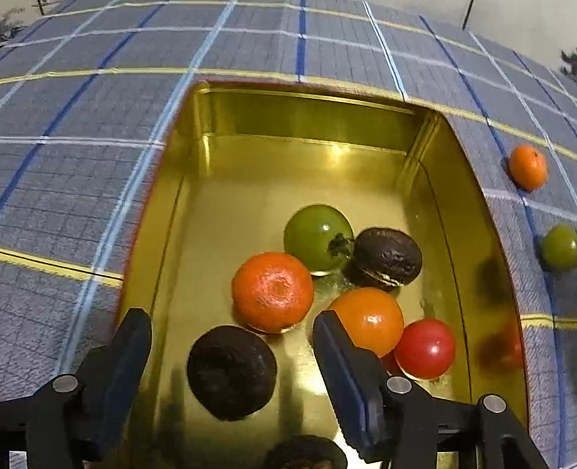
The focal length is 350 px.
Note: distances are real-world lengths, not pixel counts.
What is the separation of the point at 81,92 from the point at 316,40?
0.866 ft

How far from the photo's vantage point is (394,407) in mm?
75

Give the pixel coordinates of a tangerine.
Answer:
[528, 166]

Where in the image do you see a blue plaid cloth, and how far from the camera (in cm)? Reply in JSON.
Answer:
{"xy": [4, 183], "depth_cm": 19.6}

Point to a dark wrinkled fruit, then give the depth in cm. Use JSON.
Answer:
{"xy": [230, 379], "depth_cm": 12.9}

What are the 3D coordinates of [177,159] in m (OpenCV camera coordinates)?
(-0.062, -0.043, 0.186)

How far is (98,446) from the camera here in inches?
2.22

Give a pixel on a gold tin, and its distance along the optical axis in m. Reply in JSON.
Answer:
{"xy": [285, 115], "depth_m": 0.225}

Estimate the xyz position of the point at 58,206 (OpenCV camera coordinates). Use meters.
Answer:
(-0.151, -0.019, 0.192)

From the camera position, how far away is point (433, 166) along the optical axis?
9.17 inches

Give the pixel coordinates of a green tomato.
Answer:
(562,246)

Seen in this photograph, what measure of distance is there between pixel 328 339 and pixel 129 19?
47.5 centimetres

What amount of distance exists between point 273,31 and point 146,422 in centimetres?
40.5

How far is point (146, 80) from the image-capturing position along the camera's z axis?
0.917 feet

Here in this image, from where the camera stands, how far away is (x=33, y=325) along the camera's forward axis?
14.8 cm

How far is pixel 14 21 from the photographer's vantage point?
0.859 metres

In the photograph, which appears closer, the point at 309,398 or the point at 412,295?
the point at 309,398

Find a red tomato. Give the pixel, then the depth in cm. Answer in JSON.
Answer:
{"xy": [425, 348], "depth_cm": 14.8}

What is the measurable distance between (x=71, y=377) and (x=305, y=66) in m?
0.330

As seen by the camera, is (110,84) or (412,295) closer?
(412,295)

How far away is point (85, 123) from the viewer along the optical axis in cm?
24.0

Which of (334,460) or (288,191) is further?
(288,191)

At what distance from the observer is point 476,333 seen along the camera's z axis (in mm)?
166
